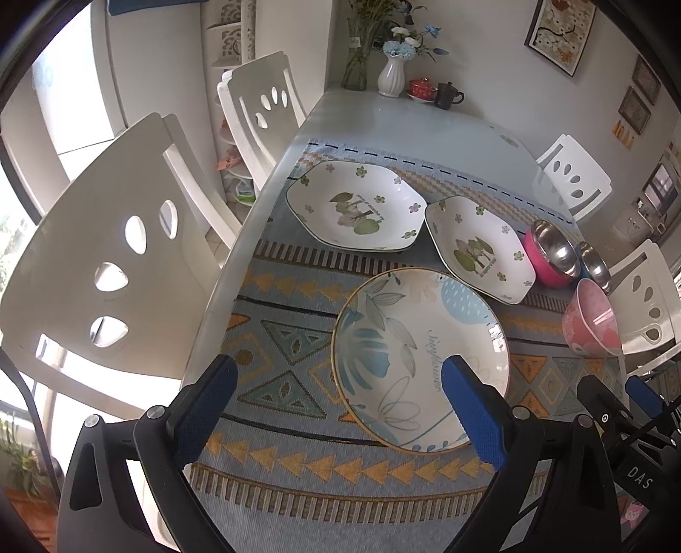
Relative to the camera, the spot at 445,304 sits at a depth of 29 cm.
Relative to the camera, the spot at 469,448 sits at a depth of 21 cm.
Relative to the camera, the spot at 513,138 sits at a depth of 75 cm.
